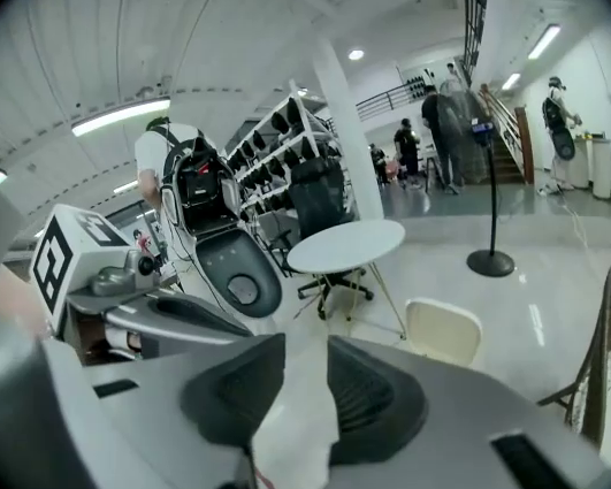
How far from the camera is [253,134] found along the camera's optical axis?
2039 millimetres

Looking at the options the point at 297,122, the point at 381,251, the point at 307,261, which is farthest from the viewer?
the point at 297,122

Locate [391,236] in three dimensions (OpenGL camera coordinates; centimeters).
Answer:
(30.7, 3.1, -58.1)

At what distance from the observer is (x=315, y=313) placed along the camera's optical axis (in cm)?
132.8

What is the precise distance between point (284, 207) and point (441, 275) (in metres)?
1.945

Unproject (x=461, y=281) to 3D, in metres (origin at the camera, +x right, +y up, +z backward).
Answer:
(1.231, -0.274, -1.070)

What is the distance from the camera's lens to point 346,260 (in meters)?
0.519

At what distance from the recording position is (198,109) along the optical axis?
2.512m

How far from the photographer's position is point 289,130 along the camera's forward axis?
175.4cm

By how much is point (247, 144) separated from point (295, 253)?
7.332 feet

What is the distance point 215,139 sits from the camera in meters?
3.739

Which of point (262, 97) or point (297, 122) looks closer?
point (297, 122)

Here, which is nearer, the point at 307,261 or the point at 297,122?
the point at 307,261

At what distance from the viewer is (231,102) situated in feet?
8.765

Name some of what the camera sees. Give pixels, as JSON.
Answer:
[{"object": "lid", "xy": [445, 333]}]

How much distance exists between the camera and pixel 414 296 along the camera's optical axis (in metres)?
1.145

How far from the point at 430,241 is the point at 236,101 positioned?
390.4 cm

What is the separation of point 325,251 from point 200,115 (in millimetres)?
3905
